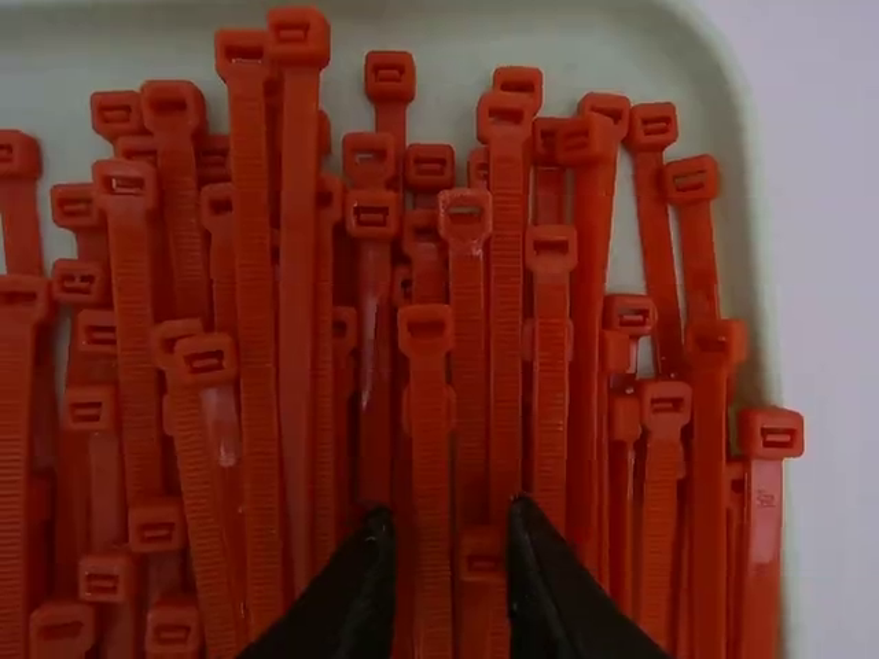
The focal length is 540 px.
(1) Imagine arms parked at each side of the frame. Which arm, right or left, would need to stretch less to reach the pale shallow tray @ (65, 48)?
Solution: Left
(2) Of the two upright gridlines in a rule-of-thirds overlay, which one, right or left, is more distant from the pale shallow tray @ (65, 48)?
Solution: Right
